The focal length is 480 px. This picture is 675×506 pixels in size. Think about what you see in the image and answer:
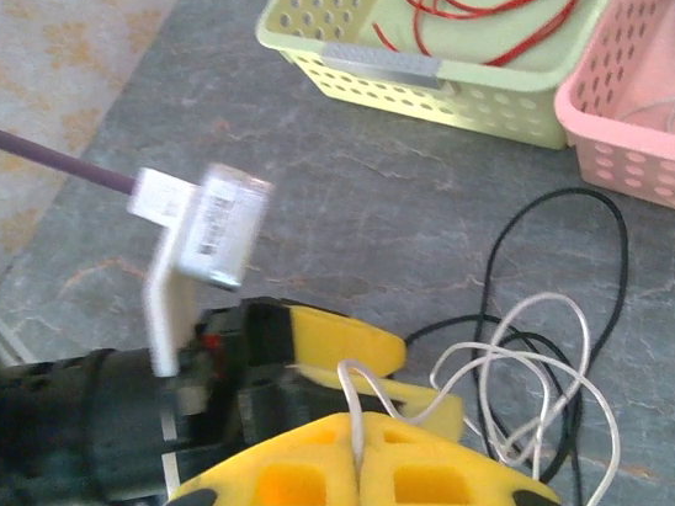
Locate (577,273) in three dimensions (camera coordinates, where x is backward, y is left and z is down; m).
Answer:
(-0.262, -0.135, 0.012)

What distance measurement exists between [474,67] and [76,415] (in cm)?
22.6

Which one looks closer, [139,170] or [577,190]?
[577,190]

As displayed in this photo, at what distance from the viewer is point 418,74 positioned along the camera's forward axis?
251 mm

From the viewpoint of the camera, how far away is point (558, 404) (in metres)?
0.24

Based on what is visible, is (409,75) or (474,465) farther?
(409,75)

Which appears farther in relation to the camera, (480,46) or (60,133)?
(60,133)

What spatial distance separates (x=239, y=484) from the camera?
66mm

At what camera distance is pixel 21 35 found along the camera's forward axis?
51.5 cm

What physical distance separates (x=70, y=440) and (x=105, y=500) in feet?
0.09

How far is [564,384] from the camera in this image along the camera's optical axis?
9.76 inches

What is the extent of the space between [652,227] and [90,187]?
0.49 m

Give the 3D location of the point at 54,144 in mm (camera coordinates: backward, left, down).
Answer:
(-580, 331, -127)

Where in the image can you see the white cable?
(354,408)

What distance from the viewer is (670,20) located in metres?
0.28

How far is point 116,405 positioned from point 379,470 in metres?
0.13

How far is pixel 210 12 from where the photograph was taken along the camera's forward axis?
50.3 cm

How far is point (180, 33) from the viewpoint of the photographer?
0.52m
